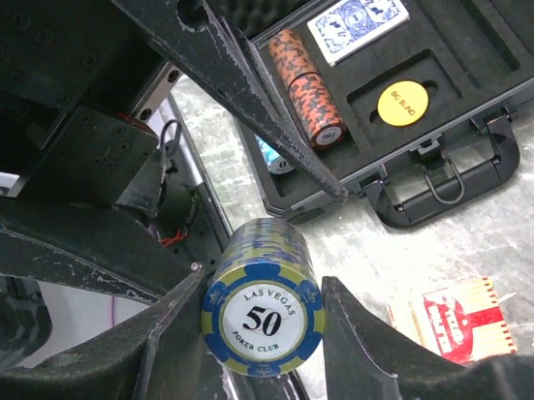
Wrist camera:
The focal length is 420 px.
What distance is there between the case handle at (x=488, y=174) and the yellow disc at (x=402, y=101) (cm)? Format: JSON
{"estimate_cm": 10.8}
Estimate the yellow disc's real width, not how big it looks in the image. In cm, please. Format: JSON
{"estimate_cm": 4.9}
